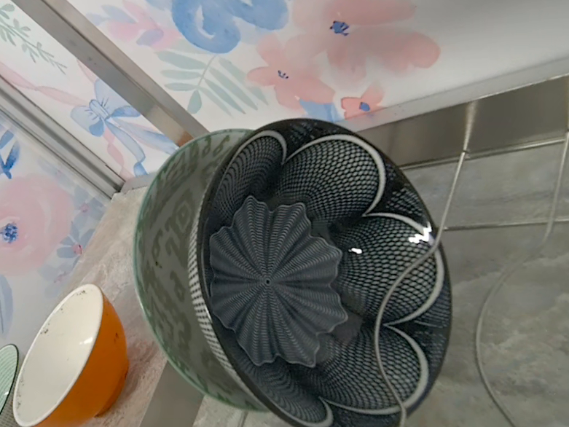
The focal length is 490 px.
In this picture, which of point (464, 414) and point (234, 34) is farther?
point (234, 34)

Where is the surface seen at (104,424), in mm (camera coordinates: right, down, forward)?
(-145, 161, 375)

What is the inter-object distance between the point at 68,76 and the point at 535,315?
0.495 meters

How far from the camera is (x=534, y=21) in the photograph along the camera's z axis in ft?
1.058

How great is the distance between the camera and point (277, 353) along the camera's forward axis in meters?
0.222

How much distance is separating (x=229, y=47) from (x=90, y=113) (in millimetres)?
263

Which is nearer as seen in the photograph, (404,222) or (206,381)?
(206,381)

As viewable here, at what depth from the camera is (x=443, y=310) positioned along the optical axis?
22.6cm

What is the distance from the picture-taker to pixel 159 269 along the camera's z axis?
193mm

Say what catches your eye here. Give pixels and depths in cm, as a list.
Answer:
- navy petal bowl (318, 282): 24.6 cm

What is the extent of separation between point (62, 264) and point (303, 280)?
532 millimetres

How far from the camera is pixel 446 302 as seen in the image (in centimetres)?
22.6

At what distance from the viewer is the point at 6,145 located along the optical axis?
1.997ft

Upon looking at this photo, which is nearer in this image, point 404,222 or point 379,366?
point 379,366

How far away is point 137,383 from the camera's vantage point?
37.7cm

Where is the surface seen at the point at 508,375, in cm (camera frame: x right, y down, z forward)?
(8.4, 6.1, 23.1)

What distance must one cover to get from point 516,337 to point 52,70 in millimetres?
513

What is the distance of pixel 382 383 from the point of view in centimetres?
21.3
